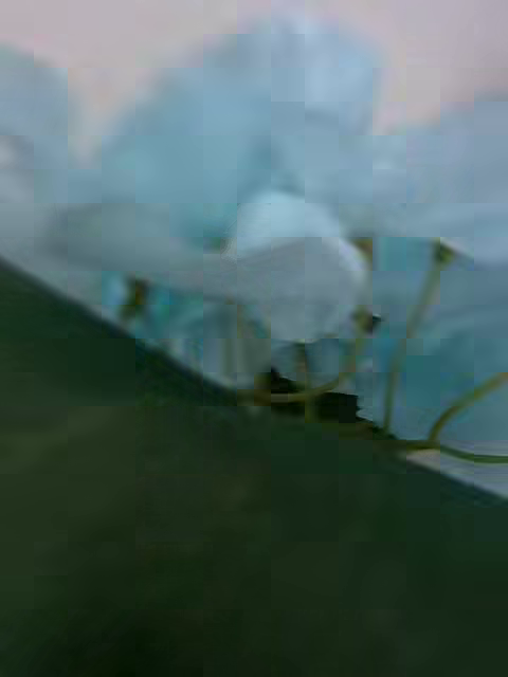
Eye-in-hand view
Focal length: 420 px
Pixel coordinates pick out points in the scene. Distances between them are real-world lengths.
**Pixel 186,18 and pixel 71,68: distance? Tell me briefly.**
About 55 mm, straight-line.

**Pixel 461,24 and pixel 160,55: distance? Tell me briefly.**
About 142 mm, straight-line.

**Pixel 54,40 and pixel 376,57: distance? Tell me briefly.**
About 138 mm, straight-line.

**What's the camera's distance to pixel 376,57? Tell me briefly.**
Roughly 184 mm from the viewpoint.

